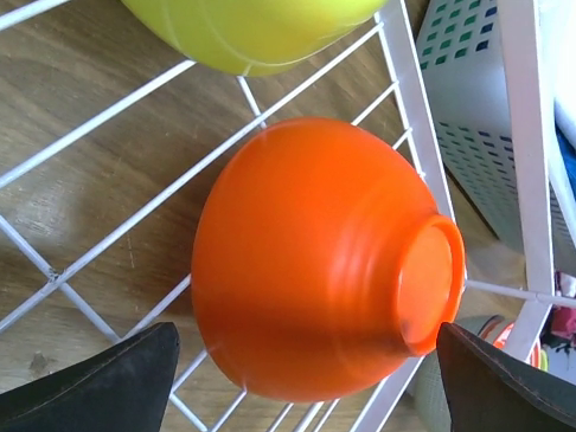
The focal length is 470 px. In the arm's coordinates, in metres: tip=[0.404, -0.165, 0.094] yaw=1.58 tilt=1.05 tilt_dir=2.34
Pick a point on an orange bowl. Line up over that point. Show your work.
Orange bowl: at (328, 260)
Spot straight below the gripper: (305, 336)
Gap right in the picture ≈ -0.003 m
Gap up in the picture ≈ 0.026 m
Picture right, in the arm's axes = (cos(yaw), sin(yaw)) = (cos(1.58), sin(1.58)) = (-0.009, 1.000)
Picture up, in the arm's axes = (-sin(yaw), cos(yaw)) = (-1.000, -0.009)
Move = gap right × picture right + gap up × picture up = -0.003 × (-0.009, 1.000) + 0.026 × (-1.000, -0.009) = (-0.026, -0.003) m
Goal = tip + move = (0.404, -0.165) + (-0.026, -0.003) = (0.378, -0.168) m
Length of the move = √((-0.026)² + (-0.003)²) = 0.026 m
Lined up before the move (within 0.02 m)? 0.026 ≥ 0.02, so no
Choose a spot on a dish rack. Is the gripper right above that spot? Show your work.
Dish rack: at (518, 8)
Spot straight below the gripper: (305, 336)
Gap right in the picture ≈ 0.086 m
Gap up in the picture ≈ 0.109 m
Picture right, in the arm's axes = (cos(yaw), sin(yaw)) = (cos(1.58), sin(1.58)) = (-0.009, 1.000)
Picture up, in the arm's axes = (-sin(yaw), cos(yaw)) = (-1.000, -0.009)
Move = gap right × picture right + gap up × picture up = 0.086 × (-0.009, 1.000) + 0.109 × (-1.000, -0.009) = (-0.110, 0.085) m
Goal = tip + move = (0.404, -0.165) + (-0.110, 0.085) = (0.294, -0.080) m
Length of the move = √((-0.110)² + 0.085²) = 0.139 m
Lined up (within 0.02 m)? 0.139 ≥ 0.02, so no
